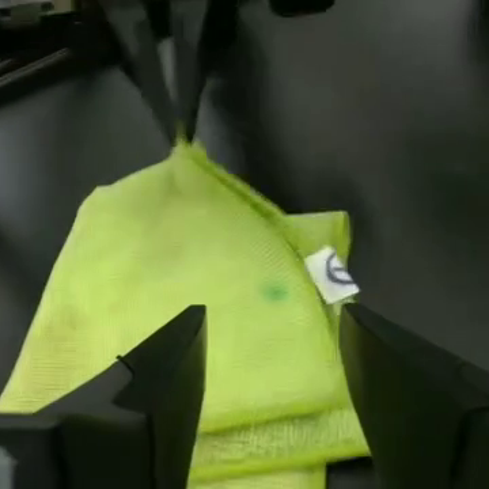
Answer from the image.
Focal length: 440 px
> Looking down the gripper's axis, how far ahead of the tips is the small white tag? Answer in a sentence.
Projected onto the approach axis, the distance from the fingertips to the small white tag comes to 7.3 cm.
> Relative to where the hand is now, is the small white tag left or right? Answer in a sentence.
To center on the small white tag, the arm must translate right.
